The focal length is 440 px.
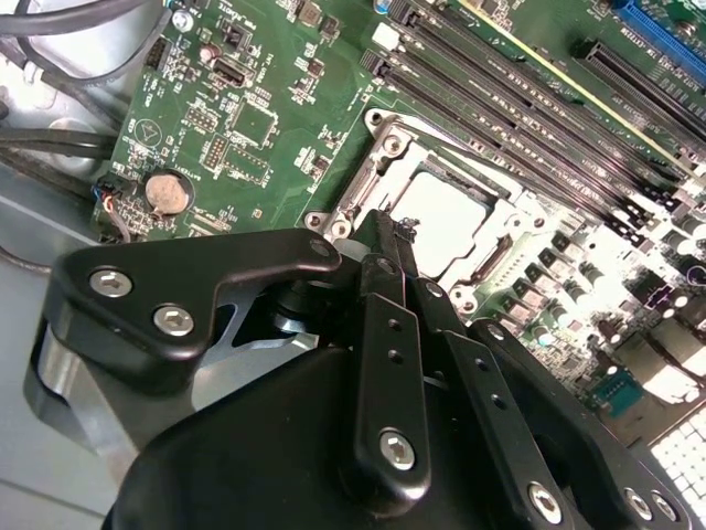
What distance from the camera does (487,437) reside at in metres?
0.07

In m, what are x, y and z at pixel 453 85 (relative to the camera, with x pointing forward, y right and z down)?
(0.182, 0.043, -0.074)

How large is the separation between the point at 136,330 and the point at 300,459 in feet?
0.10

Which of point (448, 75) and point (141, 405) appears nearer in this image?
point (141, 405)

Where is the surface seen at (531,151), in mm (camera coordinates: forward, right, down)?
(195, 81, -50)

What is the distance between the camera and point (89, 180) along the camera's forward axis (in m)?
0.22

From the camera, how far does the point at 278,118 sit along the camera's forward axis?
193 millimetres

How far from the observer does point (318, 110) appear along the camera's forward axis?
0.19 m

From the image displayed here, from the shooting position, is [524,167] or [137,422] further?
[524,167]

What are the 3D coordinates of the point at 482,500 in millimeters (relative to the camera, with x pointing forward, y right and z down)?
(68, 21, 37)

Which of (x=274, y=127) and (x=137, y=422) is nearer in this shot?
(x=137, y=422)

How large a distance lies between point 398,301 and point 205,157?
0.443 feet

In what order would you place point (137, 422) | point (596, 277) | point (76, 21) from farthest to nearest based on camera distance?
point (596, 277) → point (76, 21) → point (137, 422)

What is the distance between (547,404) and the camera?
0.318ft

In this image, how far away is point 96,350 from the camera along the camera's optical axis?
69 millimetres

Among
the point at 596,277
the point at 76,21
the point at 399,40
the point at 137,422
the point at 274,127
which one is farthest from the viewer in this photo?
the point at 596,277

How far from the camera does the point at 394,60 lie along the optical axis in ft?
0.58

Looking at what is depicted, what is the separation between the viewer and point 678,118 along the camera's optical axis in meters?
0.18

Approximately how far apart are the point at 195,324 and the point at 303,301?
3.7 cm

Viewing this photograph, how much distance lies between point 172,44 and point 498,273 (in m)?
0.18

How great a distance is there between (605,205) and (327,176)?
132 mm

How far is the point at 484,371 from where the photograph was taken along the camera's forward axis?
0.297 feet

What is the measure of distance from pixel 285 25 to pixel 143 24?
0.215 feet
